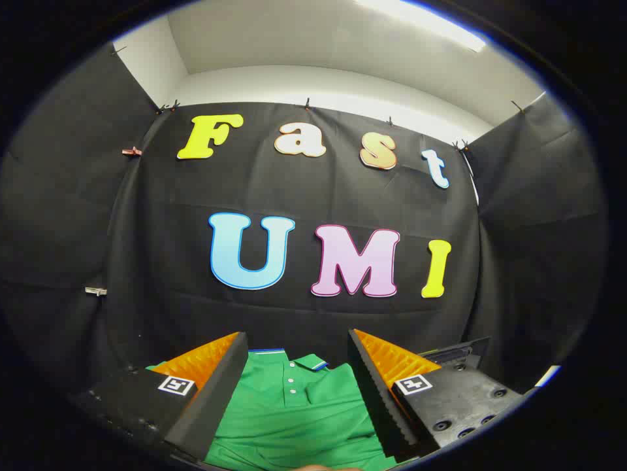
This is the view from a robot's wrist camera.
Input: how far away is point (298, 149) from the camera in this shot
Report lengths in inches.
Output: Its depth is about 35.3 inches.
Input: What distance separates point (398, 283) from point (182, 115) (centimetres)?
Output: 145.1 centimetres
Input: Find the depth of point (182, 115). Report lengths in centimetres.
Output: About 81.8 centimetres from the camera.
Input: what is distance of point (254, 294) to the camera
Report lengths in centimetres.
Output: Maybe 73.4 centimetres.
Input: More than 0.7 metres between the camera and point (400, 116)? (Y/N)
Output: Y
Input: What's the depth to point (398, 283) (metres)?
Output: 0.851 metres from the camera.
